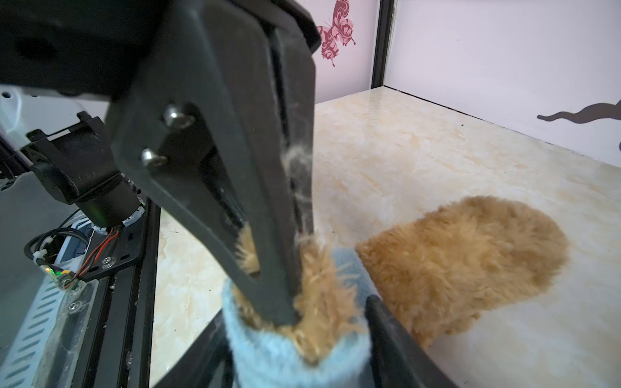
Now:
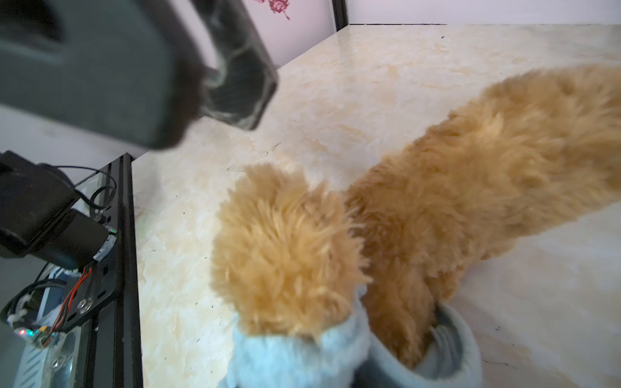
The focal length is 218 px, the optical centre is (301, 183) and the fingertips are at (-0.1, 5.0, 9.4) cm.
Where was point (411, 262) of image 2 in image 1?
[410, 312]
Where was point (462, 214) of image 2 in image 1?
[448, 281]
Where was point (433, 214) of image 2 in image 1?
[431, 276]
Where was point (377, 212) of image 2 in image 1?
[392, 265]
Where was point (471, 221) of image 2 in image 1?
[453, 289]
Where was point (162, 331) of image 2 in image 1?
[175, 306]
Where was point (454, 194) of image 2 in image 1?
[446, 264]
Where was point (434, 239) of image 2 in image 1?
[428, 296]
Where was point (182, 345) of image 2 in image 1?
[192, 323]
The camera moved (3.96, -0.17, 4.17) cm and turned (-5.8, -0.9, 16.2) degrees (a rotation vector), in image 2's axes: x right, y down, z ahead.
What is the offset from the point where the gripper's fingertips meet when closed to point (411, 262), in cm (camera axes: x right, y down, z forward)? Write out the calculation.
Same point in image 1: (410, 312)
Lens distortion: small, but non-square pixels can throw off triangulation
Depth ≈ 9.3 cm
Right of the camera ≈ 4.7 cm
Down from the camera ≈ 3.2 cm
From the fingertips = (right, down, depth) − fingertips = (4.7, 3.2, 9.3) − (-0.1, 5.0, 9.4) = (4.8, -1.8, -0.1) cm
Between the fingers? maybe
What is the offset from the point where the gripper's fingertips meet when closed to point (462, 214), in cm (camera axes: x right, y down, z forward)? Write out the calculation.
Same point in image 1: (448, 281)
Lens distortion: small, but non-square pixels can throw off triangulation
Depth ≈ 9.1 cm
Right of the camera = (x − centre x) × depth ÷ focal length = (462 − 301) × 9.1 ÷ 218 = 6.7 cm
Down from the camera = (y − centre y) × depth ÷ focal length = (214 − 183) × 9.1 ÷ 218 = 1.3 cm
From the fingertips = (right, down, depth) − fingertips = (6.7, 1.3, 9.1) − (-0.1, 5.0, 9.4) = (6.8, -3.7, -0.3) cm
Between the fingers? no
